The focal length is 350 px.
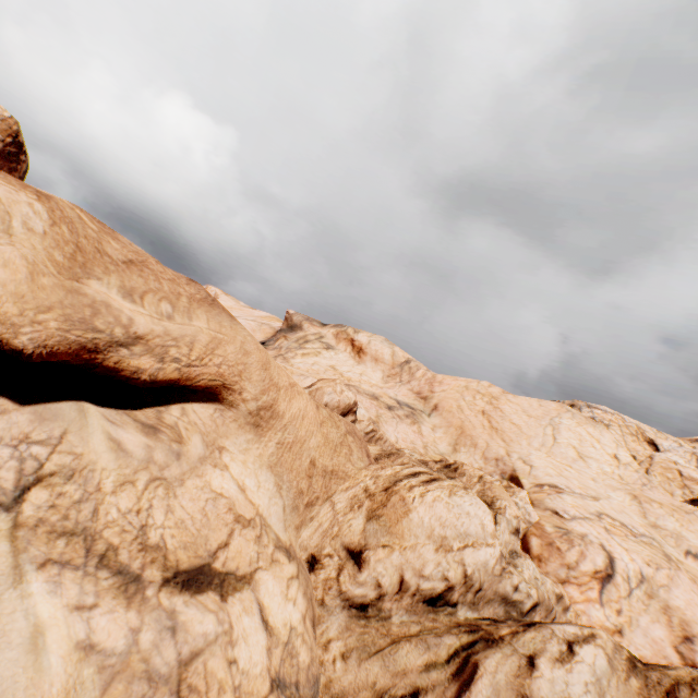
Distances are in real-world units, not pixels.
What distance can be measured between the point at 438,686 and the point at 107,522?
6708 mm

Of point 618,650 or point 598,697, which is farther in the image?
point 618,650

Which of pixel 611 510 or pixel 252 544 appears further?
pixel 611 510

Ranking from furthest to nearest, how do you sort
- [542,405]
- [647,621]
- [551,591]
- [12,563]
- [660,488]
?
[660,488], [542,405], [647,621], [551,591], [12,563]

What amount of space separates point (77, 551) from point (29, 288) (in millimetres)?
4353

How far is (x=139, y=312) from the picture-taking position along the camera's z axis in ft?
24.0

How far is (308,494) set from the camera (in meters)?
9.84

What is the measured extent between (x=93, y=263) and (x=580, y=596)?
61.7ft

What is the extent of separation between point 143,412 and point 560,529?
54.3 ft

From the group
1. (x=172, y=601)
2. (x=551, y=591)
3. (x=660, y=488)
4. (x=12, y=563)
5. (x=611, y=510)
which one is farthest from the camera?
(x=660, y=488)

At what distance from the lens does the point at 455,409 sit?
25.0m

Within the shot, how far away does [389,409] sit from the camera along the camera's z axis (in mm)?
24938

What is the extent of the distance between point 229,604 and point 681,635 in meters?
15.7

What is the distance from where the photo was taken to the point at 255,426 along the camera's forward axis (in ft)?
30.3

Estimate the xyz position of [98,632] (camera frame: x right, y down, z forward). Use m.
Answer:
(-3.17, 3.59, 4.43)

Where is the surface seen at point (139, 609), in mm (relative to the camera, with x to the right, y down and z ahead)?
(-2921, 3619, 4855)

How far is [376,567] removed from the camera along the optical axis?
8.50m

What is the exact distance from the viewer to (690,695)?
557cm

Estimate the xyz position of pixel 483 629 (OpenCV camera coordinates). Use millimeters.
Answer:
(2801, 5840, 7258)

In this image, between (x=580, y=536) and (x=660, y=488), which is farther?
(x=660, y=488)

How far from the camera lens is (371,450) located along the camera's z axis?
46.2 feet

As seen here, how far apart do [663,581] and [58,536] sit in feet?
62.3

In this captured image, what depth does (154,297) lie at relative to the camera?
8.12 metres
